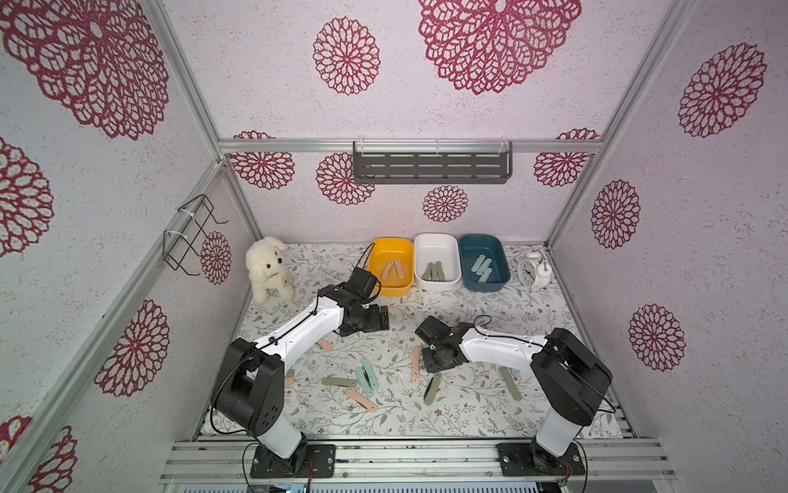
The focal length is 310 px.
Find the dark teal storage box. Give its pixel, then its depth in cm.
(472, 247), 119.1 cm
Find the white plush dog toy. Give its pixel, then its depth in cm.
(266, 270), 93.0 cm
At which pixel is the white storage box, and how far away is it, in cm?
(431, 247), 121.7 cm
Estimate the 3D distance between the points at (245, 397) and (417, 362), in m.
0.544
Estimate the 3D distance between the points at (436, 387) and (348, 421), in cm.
25.8
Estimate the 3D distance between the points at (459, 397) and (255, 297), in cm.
73.8
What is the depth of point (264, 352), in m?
0.467
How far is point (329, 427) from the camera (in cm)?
81.1
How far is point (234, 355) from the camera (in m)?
0.460
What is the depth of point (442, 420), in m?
0.819
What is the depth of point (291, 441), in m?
0.625
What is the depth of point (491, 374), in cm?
90.1
